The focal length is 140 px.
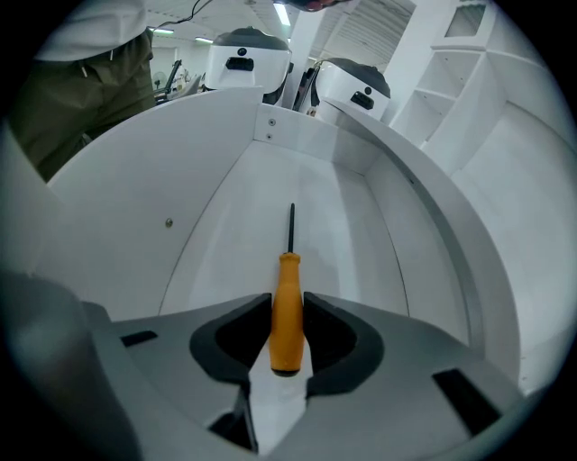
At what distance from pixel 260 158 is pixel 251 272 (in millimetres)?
199

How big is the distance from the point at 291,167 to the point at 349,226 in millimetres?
143

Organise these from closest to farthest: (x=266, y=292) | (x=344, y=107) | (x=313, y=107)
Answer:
1. (x=266, y=292)
2. (x=344, y=107)
3. (x=313, y=107)

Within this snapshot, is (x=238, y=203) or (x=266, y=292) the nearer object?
(x=266, y=292)

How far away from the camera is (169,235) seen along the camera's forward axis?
0.09 metres

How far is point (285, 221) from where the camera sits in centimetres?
16.3

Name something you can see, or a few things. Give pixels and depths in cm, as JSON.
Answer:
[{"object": "open drawer", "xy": [226, 199], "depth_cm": 15.9}, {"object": "screwdriver", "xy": [287, 284], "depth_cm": 10.4}]

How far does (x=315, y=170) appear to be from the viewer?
24.8 centimetres

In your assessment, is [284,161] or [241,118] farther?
[284,161]

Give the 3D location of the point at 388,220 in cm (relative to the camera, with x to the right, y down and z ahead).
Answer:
(18.2, -1.4, 21.4)

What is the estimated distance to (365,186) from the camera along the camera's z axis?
0.27 metres

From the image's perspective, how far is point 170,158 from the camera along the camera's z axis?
7.0cm

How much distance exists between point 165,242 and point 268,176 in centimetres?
16.2

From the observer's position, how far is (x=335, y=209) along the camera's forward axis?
19.9cm

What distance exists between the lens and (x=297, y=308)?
97 millimetres

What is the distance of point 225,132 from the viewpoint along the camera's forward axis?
0.14 metres

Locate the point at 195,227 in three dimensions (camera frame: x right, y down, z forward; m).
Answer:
(-0.098, -0.001, 0.128)

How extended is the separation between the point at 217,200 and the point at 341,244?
6.41 inches
